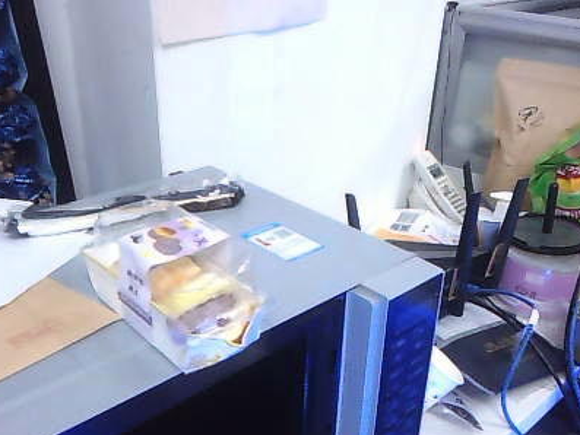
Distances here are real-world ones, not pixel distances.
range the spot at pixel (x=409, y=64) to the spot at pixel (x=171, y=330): 85.9 centimetres
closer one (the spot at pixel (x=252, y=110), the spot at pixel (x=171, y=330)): the spot at pixel (x=171, y=330)
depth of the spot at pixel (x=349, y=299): 51.6 centimetres
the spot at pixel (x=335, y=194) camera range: 112.1 centimetres
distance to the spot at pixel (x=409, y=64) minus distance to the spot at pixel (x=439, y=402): 38.4 centimetres
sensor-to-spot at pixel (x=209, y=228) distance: 44.3 centimetres
